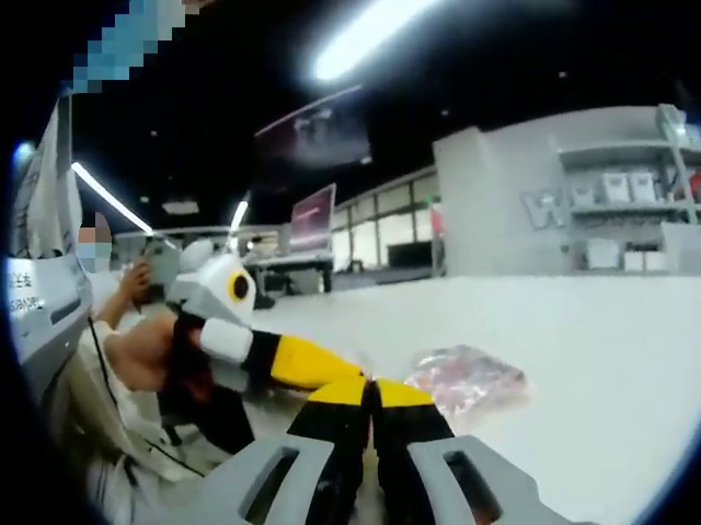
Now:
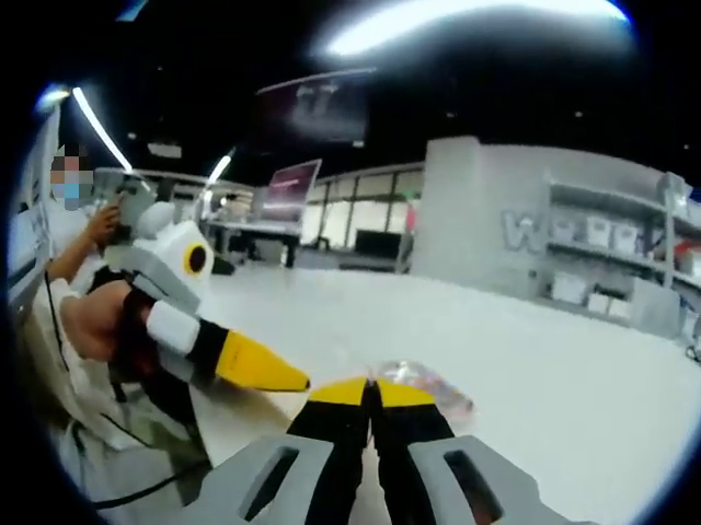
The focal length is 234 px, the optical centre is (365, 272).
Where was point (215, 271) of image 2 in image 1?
[256, 304]
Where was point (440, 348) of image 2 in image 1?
[485, 332]
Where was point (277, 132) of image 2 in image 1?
[286, 167]
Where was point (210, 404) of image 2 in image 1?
[265, 413]
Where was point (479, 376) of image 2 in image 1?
[527, 349]
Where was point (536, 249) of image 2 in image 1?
[562, 223]
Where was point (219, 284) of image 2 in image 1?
[262, 316]
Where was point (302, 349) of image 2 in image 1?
[351, 356]
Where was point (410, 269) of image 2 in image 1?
[446, 272]
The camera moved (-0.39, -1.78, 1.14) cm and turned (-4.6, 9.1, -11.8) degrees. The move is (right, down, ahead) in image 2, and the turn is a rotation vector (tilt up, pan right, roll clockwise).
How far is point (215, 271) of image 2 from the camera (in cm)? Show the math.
Same point in image 1: (256, 304)
Lens distortion: too large to triangulate
Depth: about 45.3 cm
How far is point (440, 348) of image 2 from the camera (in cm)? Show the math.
Same point in image 1: (485, 332)
Lens distortion: too large to triangulate
Depth: about 29.2 cm
